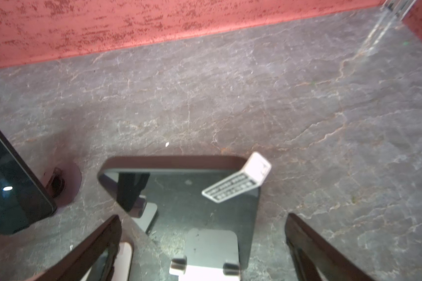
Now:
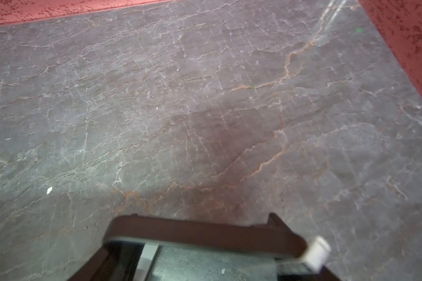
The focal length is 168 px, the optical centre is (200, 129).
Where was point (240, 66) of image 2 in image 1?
[302, 69]
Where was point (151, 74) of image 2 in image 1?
[232, 75]
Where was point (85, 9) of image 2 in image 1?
[177, 37]
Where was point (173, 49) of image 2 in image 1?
[247, 59]
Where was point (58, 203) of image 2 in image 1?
[173, 152]
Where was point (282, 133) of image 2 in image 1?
[342, 114]
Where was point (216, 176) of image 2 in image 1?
[289, 141]
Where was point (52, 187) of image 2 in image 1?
[169, 142]
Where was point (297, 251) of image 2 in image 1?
on the gripper
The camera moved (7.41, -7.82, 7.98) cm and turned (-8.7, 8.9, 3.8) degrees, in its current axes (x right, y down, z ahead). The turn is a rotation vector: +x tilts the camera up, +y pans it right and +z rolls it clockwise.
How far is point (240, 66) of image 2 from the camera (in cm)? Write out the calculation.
Same point in image 1: (302, 69)
Lens distortion: small, but non-square pixels can throw off triangulation
Estimated depth ≈ 23.4 cm
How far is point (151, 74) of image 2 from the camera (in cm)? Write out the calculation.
Same point in image 1: (232, 75)
Lens distortion: small
Without the rotation = (232, 75) rotated by (8.7, -8.9, -3.8) degrees = (202, 45)
Parallax in x = 202 - 151 = 51 px
Pixels from centre = 202 - 200 = 2 px
Depth = (focal length × move right - pixels from centre × move ahead) / parallax = (168 × 7.41 - 2 × 7.98) / 51 = (1244.88 - 15.96) / 51 = 1228.92 / 51 = 24.1 cm
